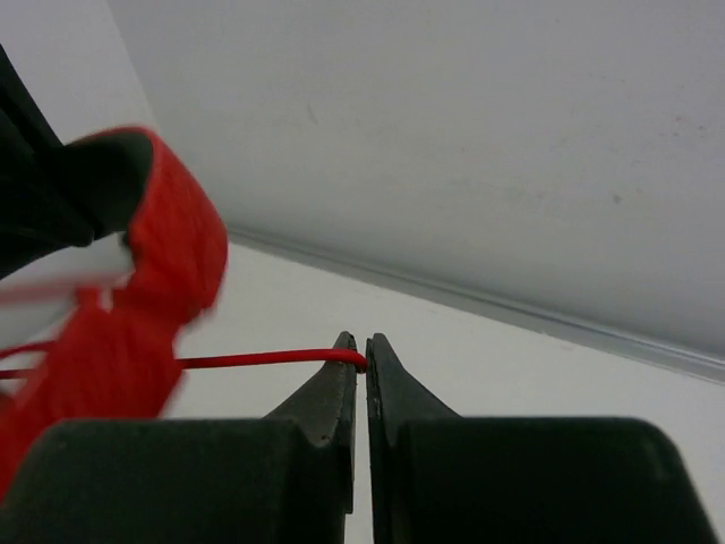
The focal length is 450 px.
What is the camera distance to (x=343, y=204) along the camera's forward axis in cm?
67.5

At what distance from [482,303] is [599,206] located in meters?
0.18

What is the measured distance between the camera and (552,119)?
1.449 ft

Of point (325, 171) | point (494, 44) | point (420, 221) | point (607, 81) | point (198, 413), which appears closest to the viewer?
point (607, 81)

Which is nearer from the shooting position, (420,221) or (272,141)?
(420,221)

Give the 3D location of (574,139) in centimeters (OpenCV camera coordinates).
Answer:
(20.5, -13.7, 44.0)

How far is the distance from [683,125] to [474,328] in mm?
278

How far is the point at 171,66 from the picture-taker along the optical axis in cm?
72.2

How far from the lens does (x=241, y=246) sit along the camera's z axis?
0.74m

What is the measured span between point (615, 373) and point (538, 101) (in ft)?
0.92

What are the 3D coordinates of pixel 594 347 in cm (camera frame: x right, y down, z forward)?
(24.5, 7.6, 48.3)

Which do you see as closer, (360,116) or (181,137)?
(360,116)

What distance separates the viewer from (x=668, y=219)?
1.414ft

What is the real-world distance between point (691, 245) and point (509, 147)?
203 mm

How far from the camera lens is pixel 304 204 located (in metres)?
0.72

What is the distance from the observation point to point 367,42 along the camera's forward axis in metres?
0.51

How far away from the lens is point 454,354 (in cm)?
48.7

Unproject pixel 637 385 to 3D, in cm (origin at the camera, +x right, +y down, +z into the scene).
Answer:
(25.8, 10.4, 42.5)

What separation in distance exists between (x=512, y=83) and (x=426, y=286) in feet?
0.90

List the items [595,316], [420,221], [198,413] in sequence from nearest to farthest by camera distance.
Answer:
[198,413], [595,316], [420,221]

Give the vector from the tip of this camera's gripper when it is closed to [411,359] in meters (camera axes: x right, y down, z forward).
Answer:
(0.049, 0.067, 0.341)

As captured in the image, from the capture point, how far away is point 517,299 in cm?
58.0

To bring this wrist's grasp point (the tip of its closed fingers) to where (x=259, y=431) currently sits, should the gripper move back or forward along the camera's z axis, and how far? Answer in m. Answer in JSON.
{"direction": "back", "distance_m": 0.115}

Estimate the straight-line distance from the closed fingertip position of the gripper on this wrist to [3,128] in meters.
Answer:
0.15

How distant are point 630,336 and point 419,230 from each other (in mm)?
285

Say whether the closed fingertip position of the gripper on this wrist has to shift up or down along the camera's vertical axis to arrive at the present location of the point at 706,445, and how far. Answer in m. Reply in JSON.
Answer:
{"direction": "down", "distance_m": 0.117}

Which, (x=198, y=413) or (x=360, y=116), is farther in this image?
(x=360, y=116)
